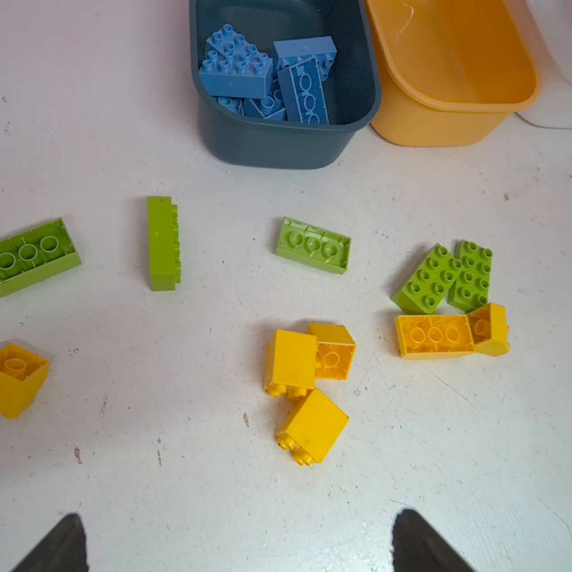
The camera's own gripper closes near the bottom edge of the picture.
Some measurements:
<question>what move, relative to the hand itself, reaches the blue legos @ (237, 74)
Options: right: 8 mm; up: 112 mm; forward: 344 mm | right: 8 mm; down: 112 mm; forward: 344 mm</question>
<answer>right: 8 mm; up: 112 mm; forward: 344 mm</answer>
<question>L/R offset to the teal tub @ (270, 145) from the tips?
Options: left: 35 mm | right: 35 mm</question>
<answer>right: 35 mm</answer>
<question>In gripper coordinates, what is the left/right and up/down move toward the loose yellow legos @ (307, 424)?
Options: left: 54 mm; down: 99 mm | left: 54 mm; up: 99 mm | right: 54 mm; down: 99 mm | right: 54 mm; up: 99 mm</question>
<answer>right: 54 mm; down: 99 mm</answer>
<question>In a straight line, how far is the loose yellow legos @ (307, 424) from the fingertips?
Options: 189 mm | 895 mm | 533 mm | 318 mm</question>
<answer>189 mm</answer>
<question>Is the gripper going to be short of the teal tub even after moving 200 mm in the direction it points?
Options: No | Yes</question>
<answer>Yes</answer>
